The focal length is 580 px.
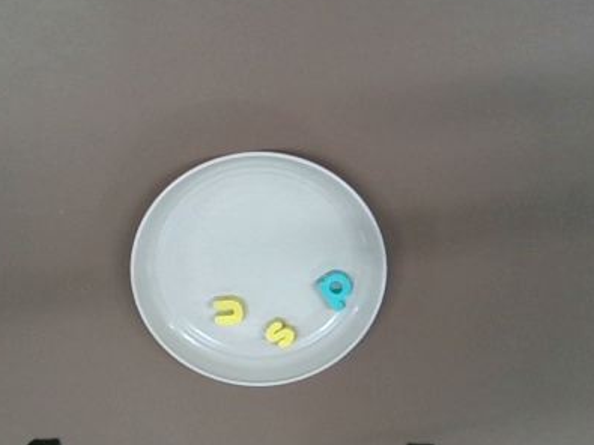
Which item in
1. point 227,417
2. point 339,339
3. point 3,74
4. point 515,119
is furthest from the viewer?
point 227,417

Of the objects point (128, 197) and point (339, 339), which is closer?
point (128, 197)

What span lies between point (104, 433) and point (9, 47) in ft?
1.103

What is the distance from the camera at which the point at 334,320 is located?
0.483 metres

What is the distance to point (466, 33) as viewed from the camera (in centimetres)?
42.2

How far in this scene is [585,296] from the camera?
1.626 ft

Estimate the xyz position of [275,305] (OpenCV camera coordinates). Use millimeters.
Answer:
(-18, 69, 481)

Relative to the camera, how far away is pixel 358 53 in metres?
0.422

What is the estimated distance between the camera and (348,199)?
0.442m

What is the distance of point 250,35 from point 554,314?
0.340 meters

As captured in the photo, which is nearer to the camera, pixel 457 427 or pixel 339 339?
pixel 339 339

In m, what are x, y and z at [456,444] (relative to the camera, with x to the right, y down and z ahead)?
(0.149, 0.208, 0.540)

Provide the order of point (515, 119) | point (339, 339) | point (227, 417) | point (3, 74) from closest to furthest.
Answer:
point (3, 74) < point (515, 119) < point (339, 339) < point (227, 417)

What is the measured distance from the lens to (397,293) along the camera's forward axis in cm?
48.6

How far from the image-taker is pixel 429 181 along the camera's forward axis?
45.6cm

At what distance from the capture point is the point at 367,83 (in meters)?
0.429

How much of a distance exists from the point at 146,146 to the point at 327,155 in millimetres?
136

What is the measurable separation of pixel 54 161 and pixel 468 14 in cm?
32.0

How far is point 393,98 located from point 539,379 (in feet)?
0.942

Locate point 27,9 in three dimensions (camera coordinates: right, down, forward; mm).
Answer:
(-186, -147, 399)

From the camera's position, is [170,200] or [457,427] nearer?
[170,200]

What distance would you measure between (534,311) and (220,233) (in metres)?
0.274

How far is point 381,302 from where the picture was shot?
0.488m
